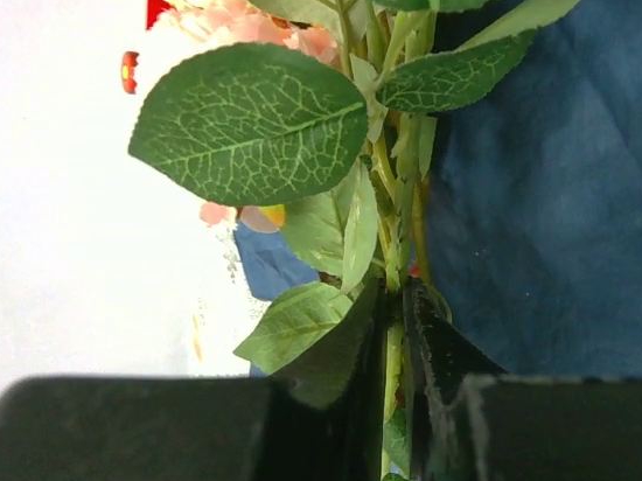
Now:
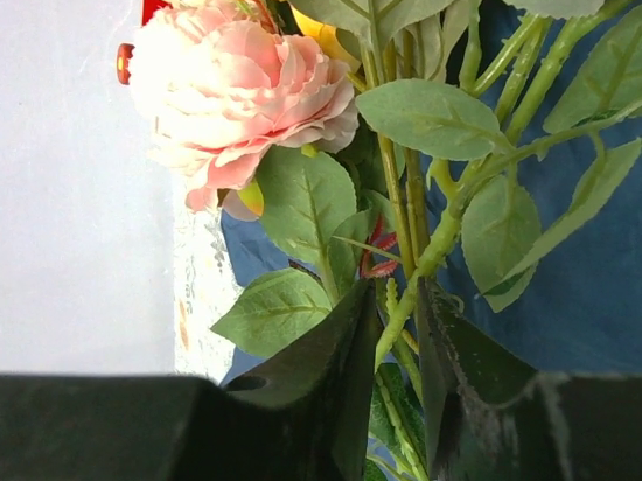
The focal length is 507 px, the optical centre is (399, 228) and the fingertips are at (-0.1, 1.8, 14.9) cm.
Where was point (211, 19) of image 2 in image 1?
[218, 17]
